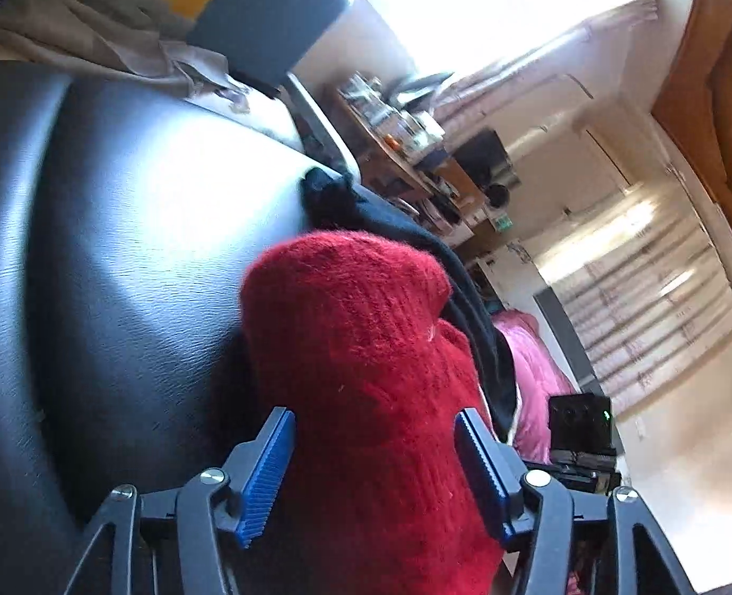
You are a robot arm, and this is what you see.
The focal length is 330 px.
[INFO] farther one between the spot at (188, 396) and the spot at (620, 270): spot at (620, 270)
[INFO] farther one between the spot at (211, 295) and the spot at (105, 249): spot at (211, 295)
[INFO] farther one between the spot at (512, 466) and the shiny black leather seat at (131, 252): shiny black leather seat at (131, 252)
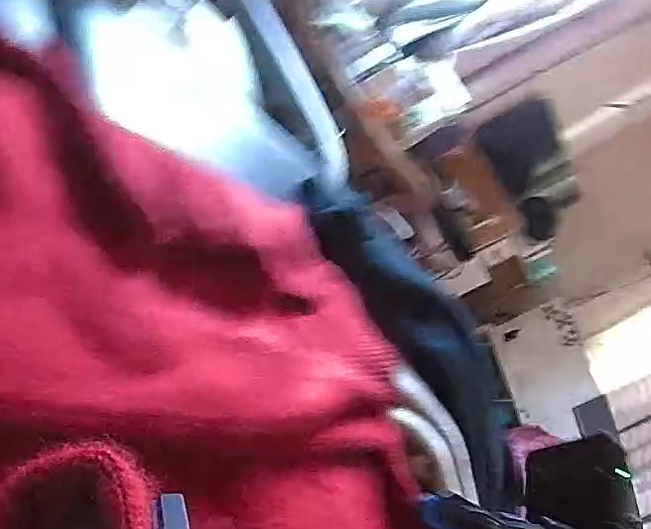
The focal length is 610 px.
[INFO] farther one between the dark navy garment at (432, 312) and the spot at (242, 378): dark navy garment at (432, 312)
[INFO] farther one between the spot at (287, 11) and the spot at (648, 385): spot at (648, 385)
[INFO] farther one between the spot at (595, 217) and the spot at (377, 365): spot at (595, 217)
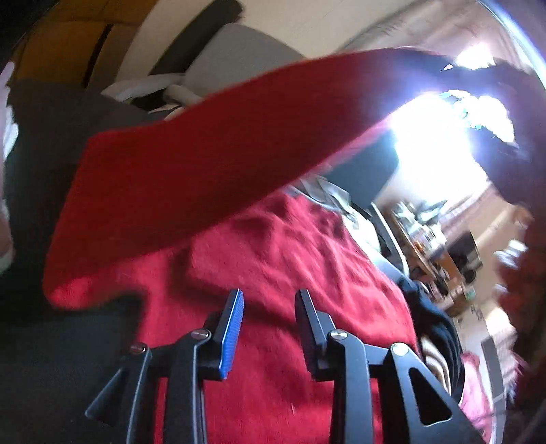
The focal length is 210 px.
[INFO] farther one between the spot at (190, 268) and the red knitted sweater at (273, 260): red knitted sweater at (273, 260)
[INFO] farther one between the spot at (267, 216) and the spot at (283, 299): spot at (267, 216)
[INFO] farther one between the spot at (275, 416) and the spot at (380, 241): spot at (380, 241)
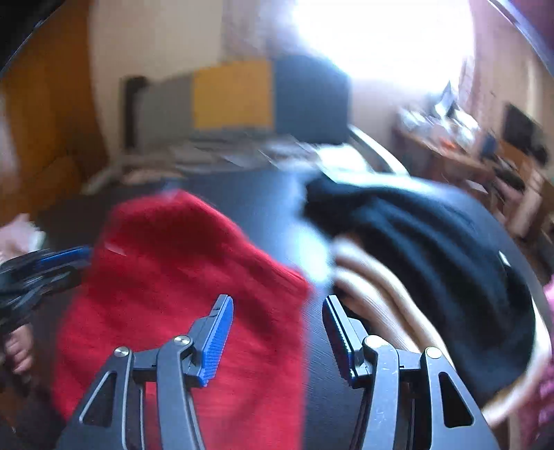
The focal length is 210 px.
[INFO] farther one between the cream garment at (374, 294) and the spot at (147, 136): spot at (147, 136)
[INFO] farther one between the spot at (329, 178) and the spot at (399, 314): spot at (329, 178)
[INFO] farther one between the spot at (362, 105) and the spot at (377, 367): spot at (362, 105)
